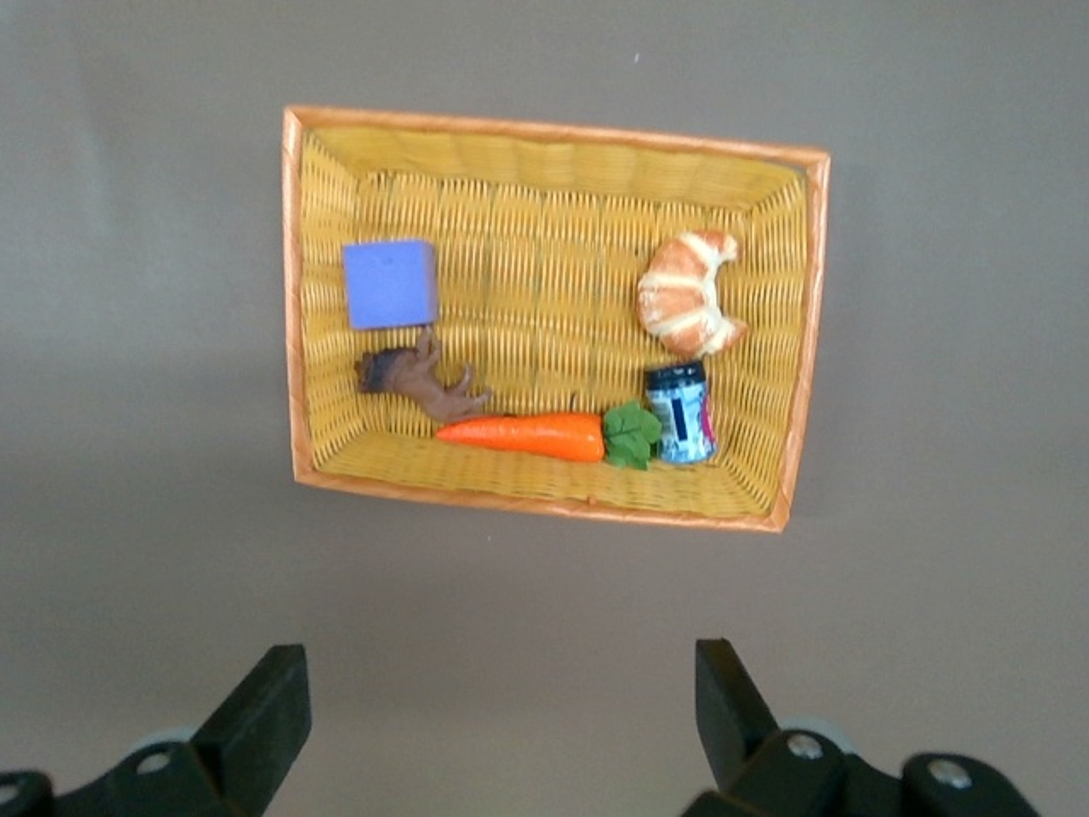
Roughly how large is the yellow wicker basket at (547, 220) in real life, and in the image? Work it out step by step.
Physical size: about 39.8 cm
Opposite edges: (287, 298), (816, 341)
Size in the image = sqrt((816 - 287)^2 + (341 - 298)^2) = 531 px
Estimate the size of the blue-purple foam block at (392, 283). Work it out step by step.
Physical size: about 6.5 cm
Opposite edges: (347, 287), (434, 280)
Size in the image = sqrt((434 - 347)^2 + (287 - 280)^2) = 87 px
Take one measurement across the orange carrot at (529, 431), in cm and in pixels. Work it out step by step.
Physical size: about 13.1 cm
Opposite edges: (447, 423), (603, 439)
Size in the image = sqrt((603 - 447)^2 + (439 - 423)^2) = 157 px
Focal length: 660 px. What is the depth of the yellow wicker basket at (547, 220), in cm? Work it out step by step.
Distance from the camera = focal length * physical size / size in the image = 660 * 39.8 / 531 = 49.5 cm
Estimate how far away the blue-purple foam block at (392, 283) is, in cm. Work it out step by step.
Distance from the camera = focal length * physical size / size in the image = 660 * 6.5 / 87 = 49.3 cm
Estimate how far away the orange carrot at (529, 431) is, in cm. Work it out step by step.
Distance from the camera = focal length * physical size / size in the image = 660 * 13.1 / 157 = 55.1 cm
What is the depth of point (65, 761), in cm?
65.2
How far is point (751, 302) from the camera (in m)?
0.53
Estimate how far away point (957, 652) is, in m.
0.59
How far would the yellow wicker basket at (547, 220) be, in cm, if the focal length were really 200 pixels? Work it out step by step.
Distance from the camera = focal length * physical size / size in the image = 200 * 39.8 / 531 = 15.0 cm
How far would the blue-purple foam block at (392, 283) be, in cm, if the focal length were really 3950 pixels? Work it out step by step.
Distance from the camera = focal length * physical size / size in the image = 3950 * 6.5 / 87 = 295.1 cm
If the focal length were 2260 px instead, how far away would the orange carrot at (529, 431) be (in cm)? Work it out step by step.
Distance from the camera = focal length * physical size / size in the image = 2260 * 13.1 / 157 = 188.6 cm
